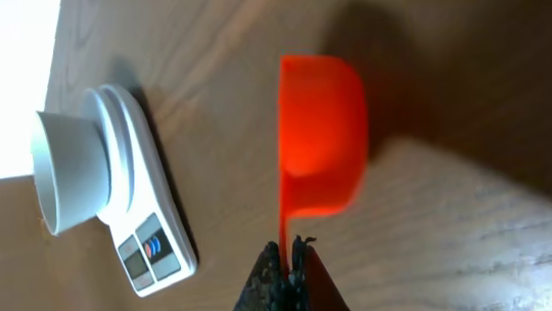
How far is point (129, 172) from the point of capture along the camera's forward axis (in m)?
0.304

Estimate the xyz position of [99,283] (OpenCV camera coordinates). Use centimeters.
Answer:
(-29.8, 21.7, 55.9)

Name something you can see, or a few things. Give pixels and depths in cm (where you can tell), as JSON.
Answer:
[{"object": "scoop", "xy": [320, 132]}, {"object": "scale", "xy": [149, 228], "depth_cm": 30.7}]

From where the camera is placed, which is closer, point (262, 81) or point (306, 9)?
point (306, 9)

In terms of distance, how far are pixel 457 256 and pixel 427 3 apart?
3.90 inches

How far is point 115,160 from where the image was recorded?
0.993ft

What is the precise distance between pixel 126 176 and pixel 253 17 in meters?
0.192

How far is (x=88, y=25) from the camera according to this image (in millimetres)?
428

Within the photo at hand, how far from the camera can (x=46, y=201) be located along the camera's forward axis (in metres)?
0.353

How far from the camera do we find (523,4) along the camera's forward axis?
0.105m

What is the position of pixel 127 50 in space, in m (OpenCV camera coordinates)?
(-0.155, -0.109, 0.345)

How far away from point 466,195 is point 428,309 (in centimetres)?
5.4

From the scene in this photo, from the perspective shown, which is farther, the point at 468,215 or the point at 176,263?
the point at 176,263

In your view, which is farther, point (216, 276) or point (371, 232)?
point (216, 276)

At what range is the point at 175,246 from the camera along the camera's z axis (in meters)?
0.281

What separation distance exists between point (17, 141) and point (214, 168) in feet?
2.722

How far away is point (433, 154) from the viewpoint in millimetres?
132

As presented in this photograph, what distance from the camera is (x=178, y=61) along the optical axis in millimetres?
270
